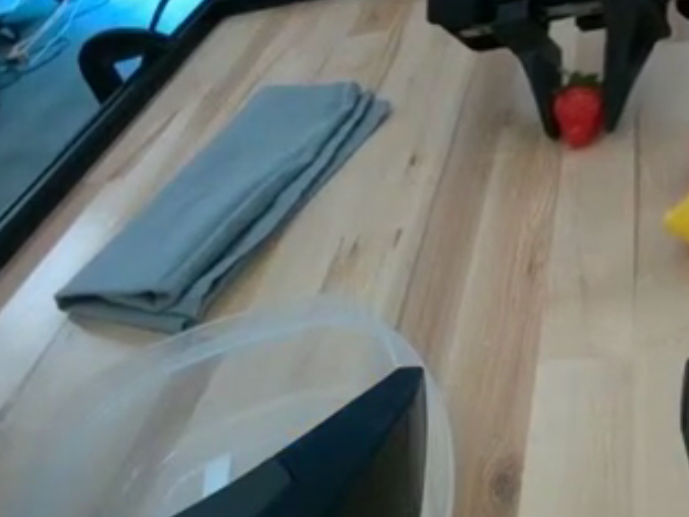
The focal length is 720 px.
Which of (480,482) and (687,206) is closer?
(480,482)

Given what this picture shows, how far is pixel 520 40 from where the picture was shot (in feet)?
1.440

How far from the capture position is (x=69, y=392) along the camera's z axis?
0.436m

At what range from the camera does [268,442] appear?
1.144 feet

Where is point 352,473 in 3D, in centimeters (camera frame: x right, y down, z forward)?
(0.1, 2.1, 7.1)

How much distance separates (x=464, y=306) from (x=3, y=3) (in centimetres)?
418.5

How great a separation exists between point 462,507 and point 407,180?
240mm

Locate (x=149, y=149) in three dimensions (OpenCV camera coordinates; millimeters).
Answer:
(-158, -91, 641)

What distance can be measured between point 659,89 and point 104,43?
0.549 meters

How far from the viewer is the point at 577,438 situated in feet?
0.938

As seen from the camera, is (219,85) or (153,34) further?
(153,34)

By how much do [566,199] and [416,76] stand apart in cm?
22.0

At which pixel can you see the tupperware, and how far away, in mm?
(248, 407), 373 mm

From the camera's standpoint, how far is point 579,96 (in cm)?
42.3

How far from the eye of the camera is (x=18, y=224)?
0.591 meters

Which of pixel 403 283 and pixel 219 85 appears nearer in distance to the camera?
pixel 403 283

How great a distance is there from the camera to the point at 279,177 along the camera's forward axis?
0.495m

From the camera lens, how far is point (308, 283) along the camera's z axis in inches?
16.88
